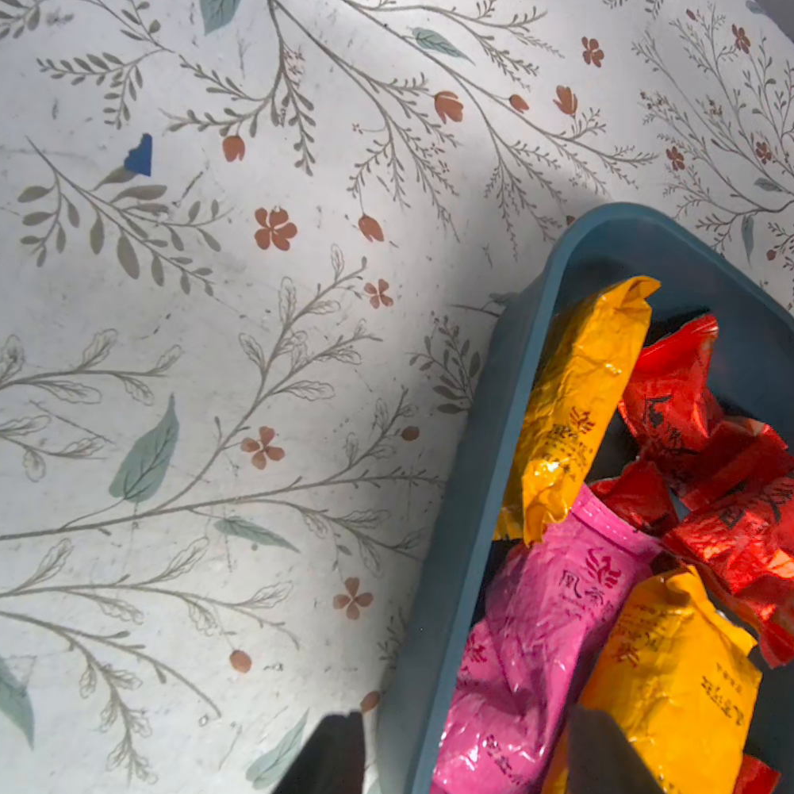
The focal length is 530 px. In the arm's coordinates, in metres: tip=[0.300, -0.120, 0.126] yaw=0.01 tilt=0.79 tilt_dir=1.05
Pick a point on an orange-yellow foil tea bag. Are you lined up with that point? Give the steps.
Orange-yellow foil tea bag: at (599, 332)
Where the gripper would land if it went straight down: (317, 640)
Error right in the picture ≈ 0.085 m
Error up in the picture ≈ 0.103 m
Picture right, in the arm's axes = (cos(yaw), sin(yaw)) = (cos(0.01), sin(0.01)) = (1.000, 0.010)
Picture up, in the arm's axes = (-sin(yaw), cos(yaw)) = (-0.010, 1.000)
Move = error right * picture right + error up * picture up = 0.085 * (1.000, 0.010) + 0.103 * (-0.010, 1.000) = (0.084, 0.104) m
Goal = tip + move = (0.300, -0.120) + (0.084, 0.104) = (0.384, -0.016) m
Length of the move = sqrt(0.084^2 + 0.104^2) = 0.134 m
Lined up (within 0.02 m)? 0.134 >= 0.02, so no
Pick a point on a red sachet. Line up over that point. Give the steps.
Red sachet: at (779, 544)
Where the gripper would land if it went straight down: (317, 640)
Error right in the picture ≈ 0.149 m
Error up in the picture ≈ 0.032 m
Picture right, in the arm's axes = (cos(yaw), sin(yaw)) = (cos(0.01), sin(0.01)) = (1.000, 0.010)
Picture up, in the arm's axes = (-sin(yaw), cos(yaw)) = (-0.010, 1.000)
Move = error right * picture right + error up * picture up = 0.149 * (1.000, 0.010) + 0.032 * (-0.010, 1.000) = (0.149, 0.033) m
Goal = tip + move = (0.300, -0.120) + (0.149, 0.033) = (0.449, -0.087) m
Length of the move = sqrt(0.149^2 + 0.033^2) = 0.153 m
Lined up already (within 0.02 m)? 0.153 >= 0.02, so no
